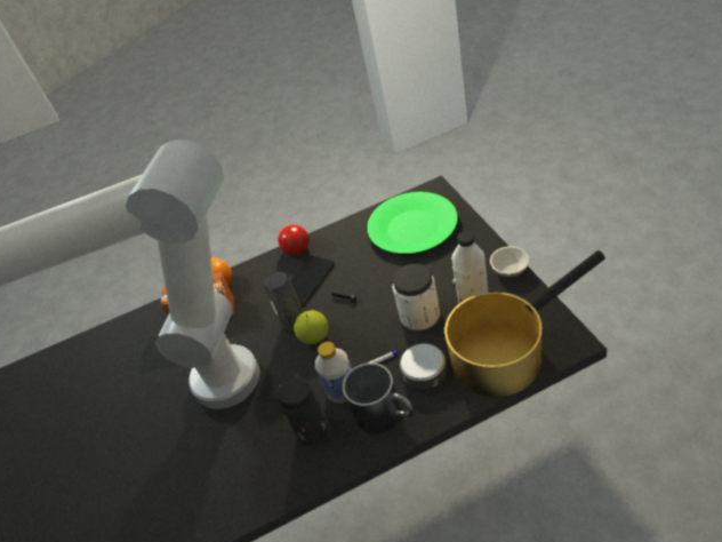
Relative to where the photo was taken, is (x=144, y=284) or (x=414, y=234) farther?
(x=144, y=284)

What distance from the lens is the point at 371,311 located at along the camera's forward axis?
4.512 ft

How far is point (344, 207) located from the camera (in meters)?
2.838

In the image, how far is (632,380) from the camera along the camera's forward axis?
196.8 cm

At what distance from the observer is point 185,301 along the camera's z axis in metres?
1.090

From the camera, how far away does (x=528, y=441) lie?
1899 millimetres

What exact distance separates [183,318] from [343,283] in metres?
0.422

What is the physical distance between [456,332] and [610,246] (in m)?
1.359

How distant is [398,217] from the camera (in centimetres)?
156.2

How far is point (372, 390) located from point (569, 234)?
1492mm

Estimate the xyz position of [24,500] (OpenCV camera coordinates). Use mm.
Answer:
(-614, 419, 1225)

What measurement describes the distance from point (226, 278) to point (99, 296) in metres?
1.489

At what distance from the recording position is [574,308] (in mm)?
2206

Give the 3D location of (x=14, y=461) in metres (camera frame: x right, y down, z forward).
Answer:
(-0.667, 0.367, 1.293)

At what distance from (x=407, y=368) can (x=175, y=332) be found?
1.362ft

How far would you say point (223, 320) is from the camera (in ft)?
3.941

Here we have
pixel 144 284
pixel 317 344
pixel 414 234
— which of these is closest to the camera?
pixel 317 344

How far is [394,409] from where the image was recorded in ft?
3.777

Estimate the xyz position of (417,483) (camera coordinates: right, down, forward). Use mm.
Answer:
(163, 610, 1882)

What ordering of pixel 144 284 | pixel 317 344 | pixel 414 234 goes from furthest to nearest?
pixel 144 284 → pixel 414 234 → pixel 317 344

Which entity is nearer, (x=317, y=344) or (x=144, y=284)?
(x=317, y=344)

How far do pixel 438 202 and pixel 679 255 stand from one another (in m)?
1.184
